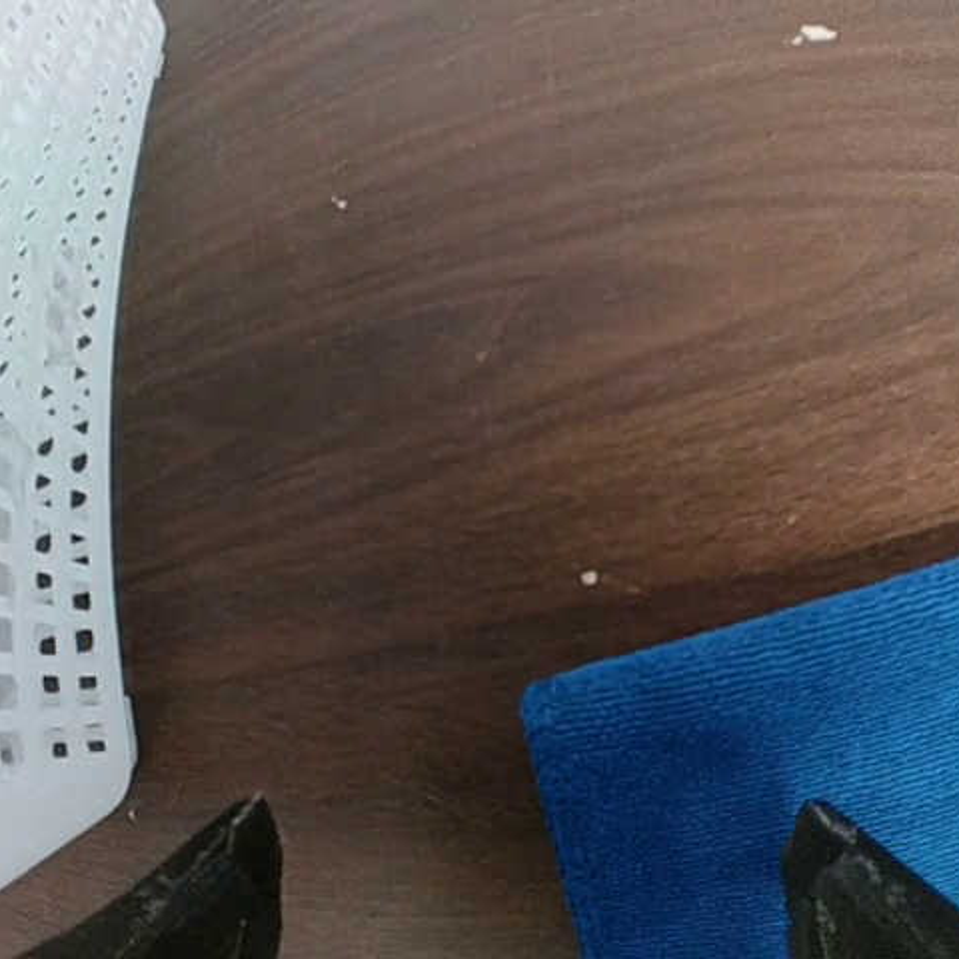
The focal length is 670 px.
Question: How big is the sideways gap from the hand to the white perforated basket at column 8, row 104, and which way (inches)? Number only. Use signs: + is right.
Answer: -4.6

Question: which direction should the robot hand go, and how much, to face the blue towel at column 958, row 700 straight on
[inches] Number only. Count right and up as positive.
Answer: [2.8, 0.7]

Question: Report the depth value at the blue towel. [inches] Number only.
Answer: 3.7

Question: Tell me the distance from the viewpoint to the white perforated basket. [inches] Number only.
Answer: 4.0

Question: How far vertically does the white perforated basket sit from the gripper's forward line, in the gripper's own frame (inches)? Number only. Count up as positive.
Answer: 4.9

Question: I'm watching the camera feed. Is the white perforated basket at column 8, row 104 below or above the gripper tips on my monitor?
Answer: above

